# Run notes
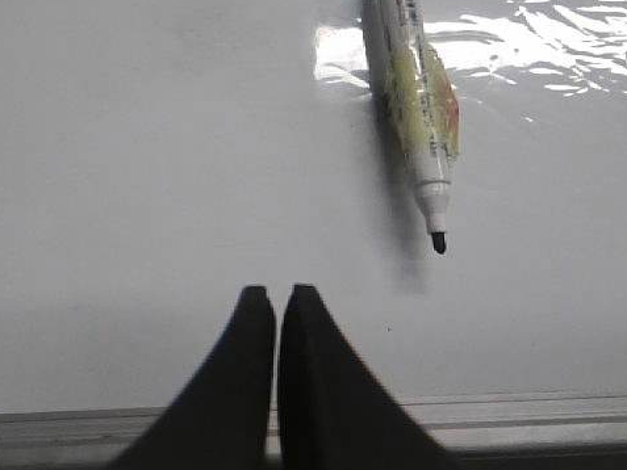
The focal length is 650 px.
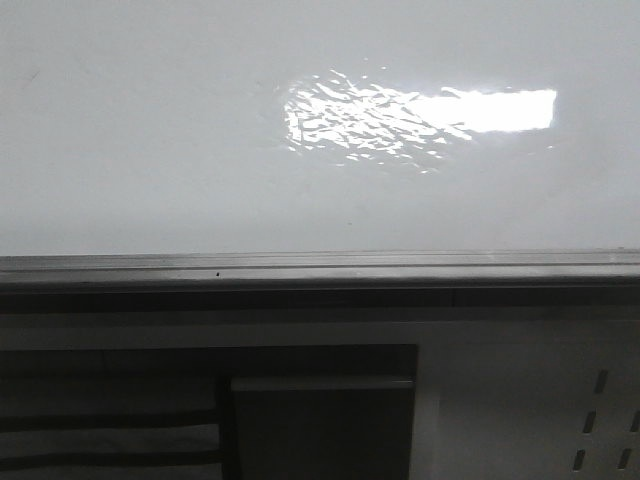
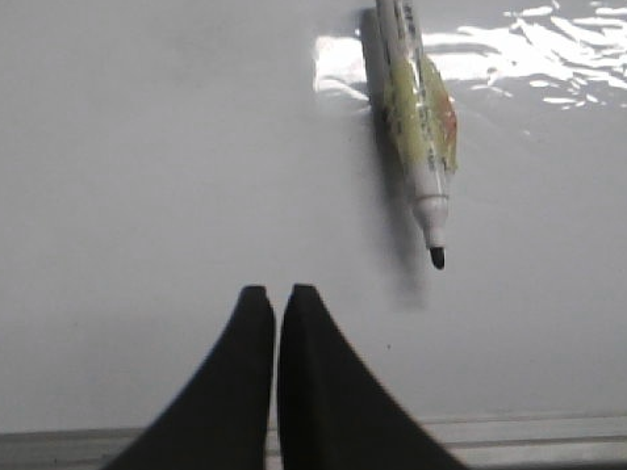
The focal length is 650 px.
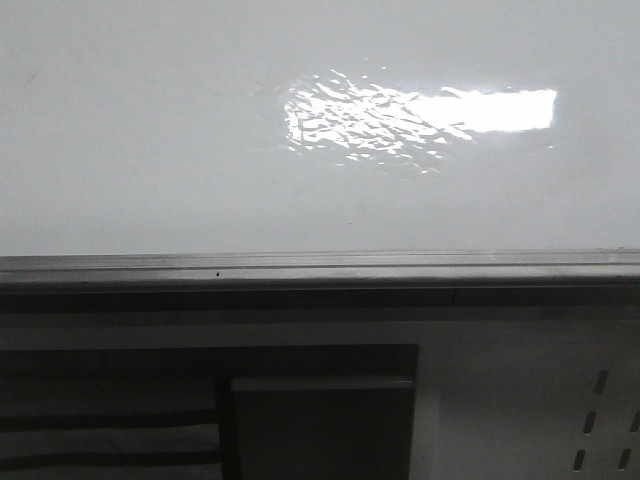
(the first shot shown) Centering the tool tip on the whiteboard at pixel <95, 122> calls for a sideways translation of 73 millimeters to the left.
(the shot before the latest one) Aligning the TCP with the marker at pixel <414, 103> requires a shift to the right.
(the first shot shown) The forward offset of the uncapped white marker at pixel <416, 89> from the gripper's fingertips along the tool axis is 144 millimeters.
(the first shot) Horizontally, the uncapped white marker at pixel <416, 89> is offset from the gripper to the right.
